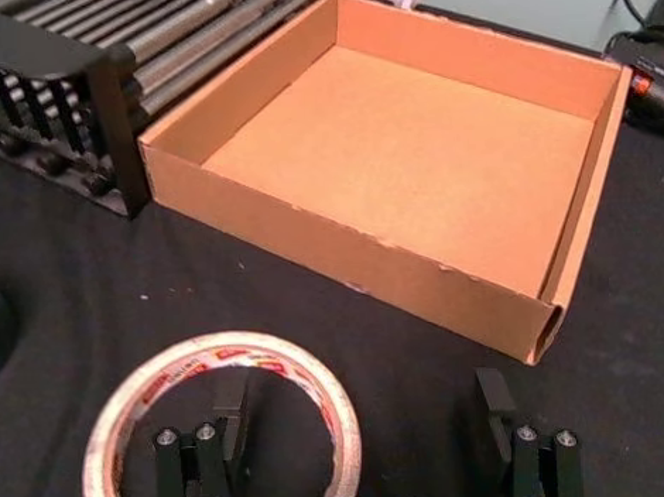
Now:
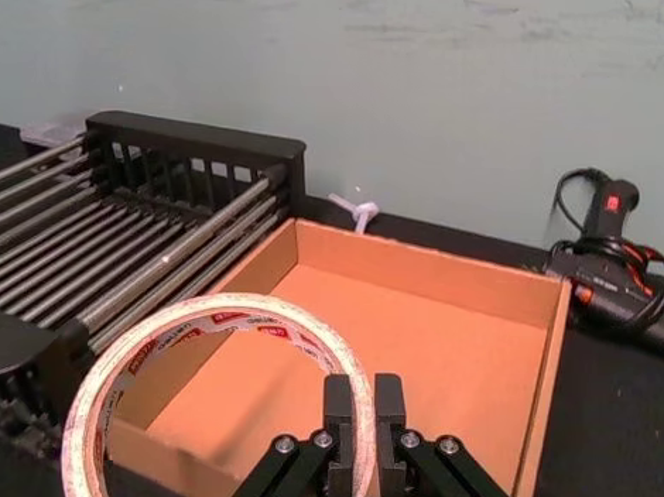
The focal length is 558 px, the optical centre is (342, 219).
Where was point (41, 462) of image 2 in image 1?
[87, 199]
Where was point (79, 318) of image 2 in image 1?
[125, 44]
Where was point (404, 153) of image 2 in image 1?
out of view
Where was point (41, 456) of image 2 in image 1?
[87, 193]
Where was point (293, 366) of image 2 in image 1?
[335, 134]
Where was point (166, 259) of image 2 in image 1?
[210, 1]
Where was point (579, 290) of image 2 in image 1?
[637, 79]
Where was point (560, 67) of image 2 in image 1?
out of view
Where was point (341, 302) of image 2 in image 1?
[382, 83]
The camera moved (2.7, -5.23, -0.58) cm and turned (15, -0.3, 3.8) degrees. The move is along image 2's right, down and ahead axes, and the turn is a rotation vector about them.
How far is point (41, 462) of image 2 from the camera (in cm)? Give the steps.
In image 1: (87, 199)
Lens distortion: small
Without the rotation = (87, 199) rotated by (-15, 0.3, -3.8) degrees = (87, 365)
Parallax in y = 365 − 462 = -97 px
Pixels from centre = 365 − 219 = 146 px
Depth = (focal length × move down − pixels from centre × move ahead) / parallax = (558 × (-5.23) − 146 × (-0.58)) / (-97) = (-2918.34 − (-84.68)) / (-97) = -2833.66 / (-97) = 29.2 cm
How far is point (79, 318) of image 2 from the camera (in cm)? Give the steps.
In image 1: (125, 44)
Lens distortion: small
Without the rotation = (125, 44) rotated by (-15, 0.3, -3.8) degrees = (131, 209)
Parallax in y = 209 − 318 = -109 px
Pixels from centre = 209 − 219 = -10 px
Depth = (focal length × move down − pixels from centre × move ahead) / parallax = (558 × (-5.23) − (-10) × (-0.58)) / (-109) = (-2918.34 − 5.8) / (-109) = -2924.14 / (-109) = 26.8 cm
